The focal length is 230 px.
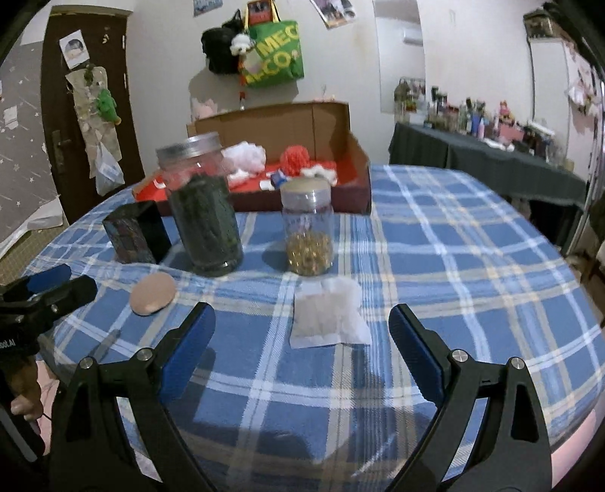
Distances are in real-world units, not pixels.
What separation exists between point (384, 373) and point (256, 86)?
1.340 meters

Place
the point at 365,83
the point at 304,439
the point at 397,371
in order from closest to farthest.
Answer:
the point at 304,439 → the point at 397,371 → the point at 365,83

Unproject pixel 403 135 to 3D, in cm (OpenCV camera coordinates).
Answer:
(55.6, -57.2, 108.1)

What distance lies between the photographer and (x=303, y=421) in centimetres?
10.0

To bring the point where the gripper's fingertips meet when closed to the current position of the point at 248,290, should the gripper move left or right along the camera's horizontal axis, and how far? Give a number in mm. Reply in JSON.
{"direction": "left", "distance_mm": 45}

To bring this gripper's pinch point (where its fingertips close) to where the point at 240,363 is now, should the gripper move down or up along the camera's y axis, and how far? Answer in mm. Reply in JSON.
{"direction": "down", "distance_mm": 44}

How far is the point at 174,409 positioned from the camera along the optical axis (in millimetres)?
102

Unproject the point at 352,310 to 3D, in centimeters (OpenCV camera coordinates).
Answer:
(3.7, 4.8, 15.5)

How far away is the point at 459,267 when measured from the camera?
0.186m

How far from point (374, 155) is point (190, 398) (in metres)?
1.469

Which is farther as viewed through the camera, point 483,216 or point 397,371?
point 483,216

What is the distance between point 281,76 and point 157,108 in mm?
959

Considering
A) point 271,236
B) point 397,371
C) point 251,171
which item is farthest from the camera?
point 251,171

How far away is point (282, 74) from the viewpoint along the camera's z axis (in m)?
0.971

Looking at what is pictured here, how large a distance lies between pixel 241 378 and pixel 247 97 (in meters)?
1.464

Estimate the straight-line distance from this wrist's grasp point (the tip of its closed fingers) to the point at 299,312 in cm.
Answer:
3.9

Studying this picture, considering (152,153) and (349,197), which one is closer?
(349,197)

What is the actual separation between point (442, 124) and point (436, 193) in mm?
968

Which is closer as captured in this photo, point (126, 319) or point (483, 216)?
point (126, 319)

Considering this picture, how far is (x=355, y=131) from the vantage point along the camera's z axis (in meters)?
1.262

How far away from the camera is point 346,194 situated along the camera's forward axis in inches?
10.66

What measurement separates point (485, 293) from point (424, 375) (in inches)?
5.71

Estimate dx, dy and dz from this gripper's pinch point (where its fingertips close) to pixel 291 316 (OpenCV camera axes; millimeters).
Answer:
(-8, 19, 39)

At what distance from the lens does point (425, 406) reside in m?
0.095

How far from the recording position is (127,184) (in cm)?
134.2

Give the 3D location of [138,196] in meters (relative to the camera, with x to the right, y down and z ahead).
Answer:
(-0.257, -0.071, 0.301)

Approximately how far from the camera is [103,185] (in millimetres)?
1024
